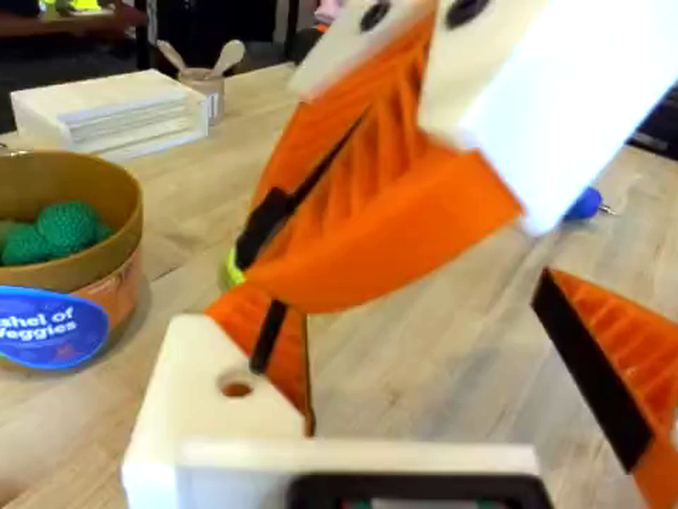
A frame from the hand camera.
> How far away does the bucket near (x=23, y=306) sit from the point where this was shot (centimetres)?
27.5
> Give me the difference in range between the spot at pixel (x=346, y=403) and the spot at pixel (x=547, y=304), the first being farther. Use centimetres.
21.2
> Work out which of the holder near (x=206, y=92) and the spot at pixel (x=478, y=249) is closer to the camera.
spot at pixel (x=478, y=249)
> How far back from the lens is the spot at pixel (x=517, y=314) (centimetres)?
46.6
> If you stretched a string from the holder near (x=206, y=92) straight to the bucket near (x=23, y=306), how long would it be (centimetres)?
44.7
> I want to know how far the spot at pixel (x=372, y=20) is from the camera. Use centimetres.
16.9
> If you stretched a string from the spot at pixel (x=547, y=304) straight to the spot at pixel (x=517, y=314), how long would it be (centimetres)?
34.3
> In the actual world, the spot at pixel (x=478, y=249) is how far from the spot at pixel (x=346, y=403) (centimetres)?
25.7
